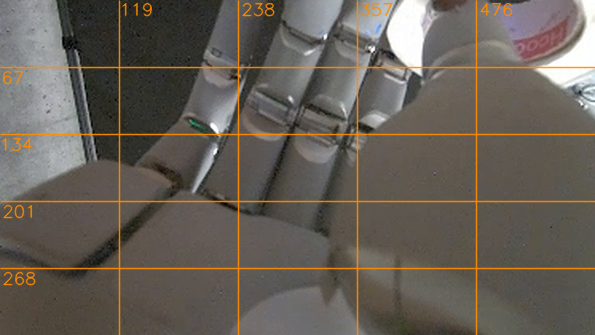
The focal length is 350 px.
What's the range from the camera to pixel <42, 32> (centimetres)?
It's roughly 75.3 cm from the lens.
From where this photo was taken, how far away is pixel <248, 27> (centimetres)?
Close to 11.9 cm.
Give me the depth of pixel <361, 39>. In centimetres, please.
Roughly 11.1 cm.
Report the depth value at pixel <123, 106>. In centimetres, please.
78.6 cm.
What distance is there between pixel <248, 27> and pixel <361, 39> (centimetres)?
Approximately 3.9 cm.
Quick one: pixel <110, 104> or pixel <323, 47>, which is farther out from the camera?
Pixel <110, 104> is deeper.
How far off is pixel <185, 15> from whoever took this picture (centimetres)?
Looks like 66.3 cm.
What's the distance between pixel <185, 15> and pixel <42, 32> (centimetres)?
It comes to 34.4 cm.
